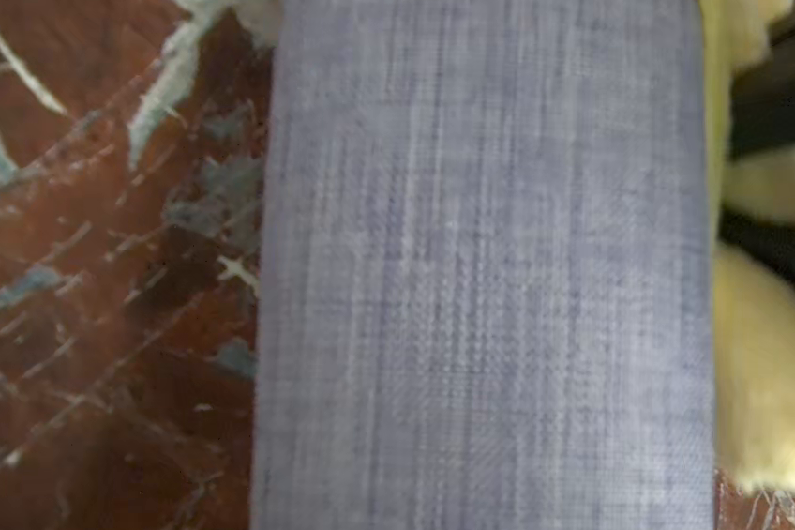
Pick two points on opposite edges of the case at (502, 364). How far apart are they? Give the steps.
True size ≈ 5.7 cm
Opposite edges: (260, 363), (712, 366)
Size in pixels = √((712 − 260)² + (366 − 363)²) = 452 px
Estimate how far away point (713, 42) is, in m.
0.090
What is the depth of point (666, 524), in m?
0.074
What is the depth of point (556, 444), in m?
0.071
